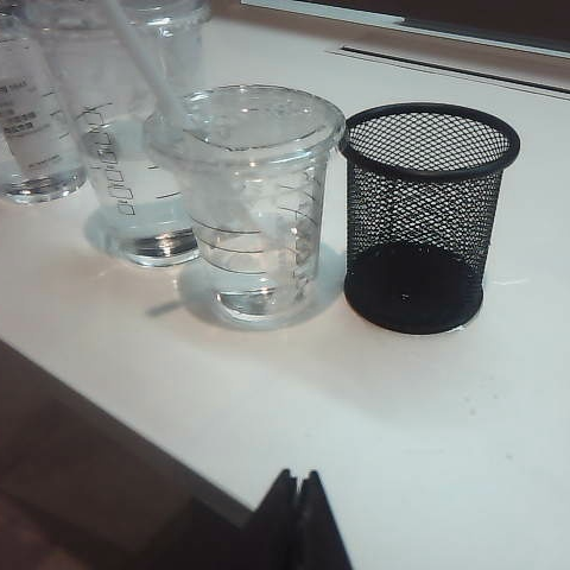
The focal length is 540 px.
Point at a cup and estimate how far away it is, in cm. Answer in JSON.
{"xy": [251, 160], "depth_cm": 23.3}
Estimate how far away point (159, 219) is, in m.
0.320
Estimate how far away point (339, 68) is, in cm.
67.3
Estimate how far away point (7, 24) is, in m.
0.332
